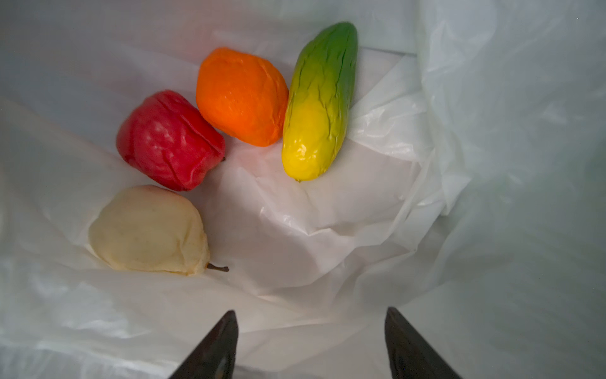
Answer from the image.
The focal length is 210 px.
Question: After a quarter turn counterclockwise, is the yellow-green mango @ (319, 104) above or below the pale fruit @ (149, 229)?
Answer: above

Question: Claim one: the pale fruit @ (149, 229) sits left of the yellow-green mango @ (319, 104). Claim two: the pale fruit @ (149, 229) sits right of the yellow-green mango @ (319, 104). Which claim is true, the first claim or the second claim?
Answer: the first claim

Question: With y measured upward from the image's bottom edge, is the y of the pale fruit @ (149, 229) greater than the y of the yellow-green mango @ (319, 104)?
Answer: no

